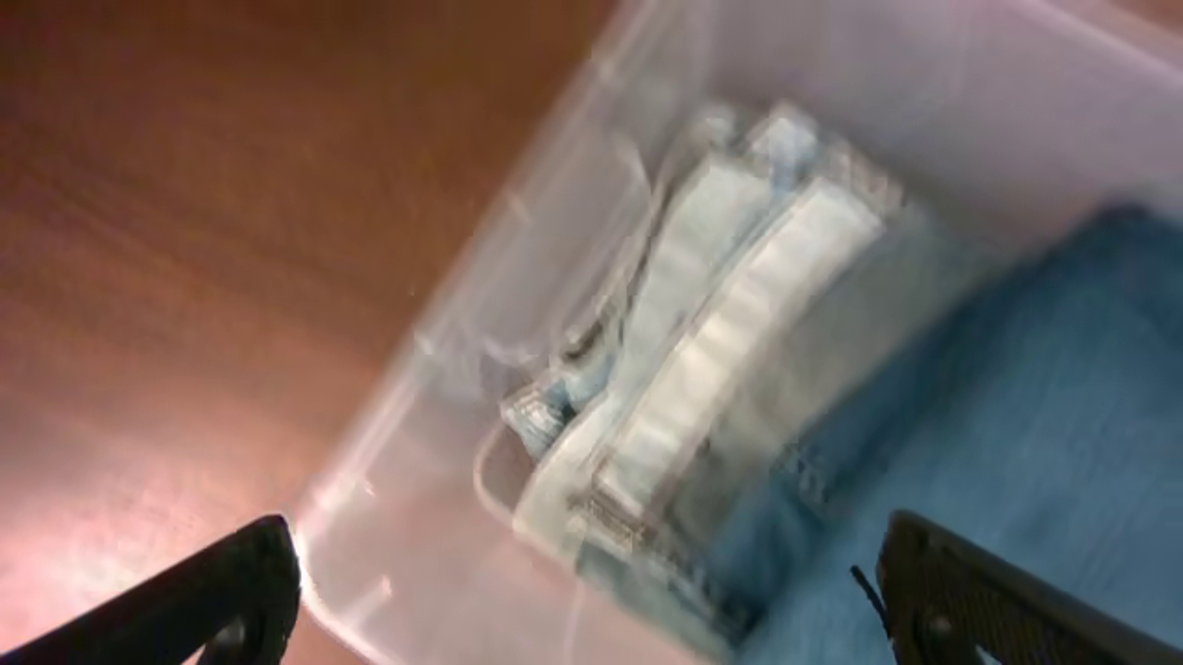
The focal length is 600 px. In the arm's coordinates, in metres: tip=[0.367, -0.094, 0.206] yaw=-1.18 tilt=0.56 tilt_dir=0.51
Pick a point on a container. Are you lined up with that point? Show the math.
Container: at (1008, 98)
Spot straight below the gripper: (620, 450)
Gap right in the picture ≈ 0.172 m
Gap up in the picture ≈ 0.156 m
Picture right, in the arm's axes = (cos(yaw), sin(yaw)) = (cos(-1.18), sin(-1.18)) = (0.381, -0.925)
Picture up, in the arm's axes = (-sin(yaw), cos(yaw)) = (0.925, 0.381)
Move = gap right × picture right + gap up × picture up = 0.172 × (0.381, -0.925) + 0.156 × (0.925, 0.381) = (0.210, -0.100) m
Target = tip + move = (0.367, -0.094) + (0.210, -0.100) = (0.577, -0.194) m
Distance to move = √(0.210² + (-0.100)²) = 0.233 m
Lined up (within 0.02 m)? 0.233 ≥ 0.02, so no
